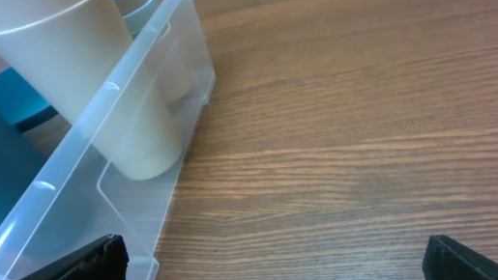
the container near (x=74, y=187) distance from lens - 6.8 in
left or right the container near (x=74, y=187) - Left
